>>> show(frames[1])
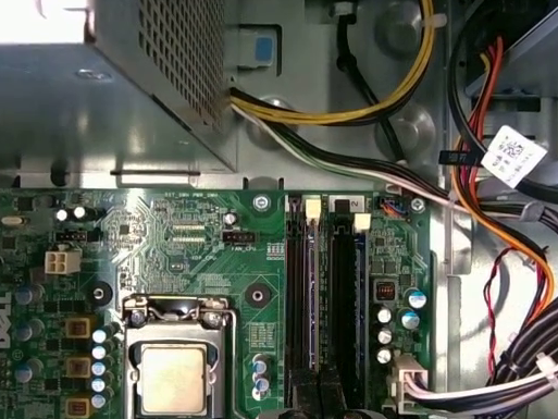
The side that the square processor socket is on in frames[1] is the left.
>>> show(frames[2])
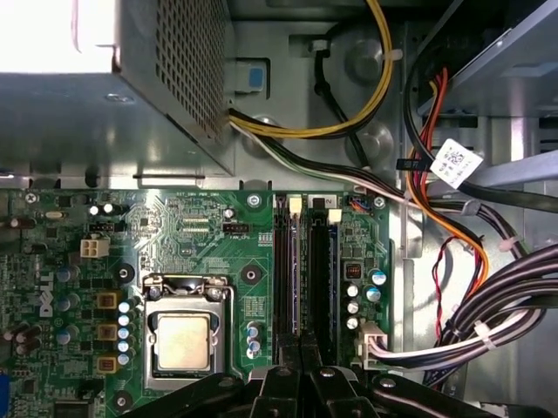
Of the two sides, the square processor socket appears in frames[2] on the left.
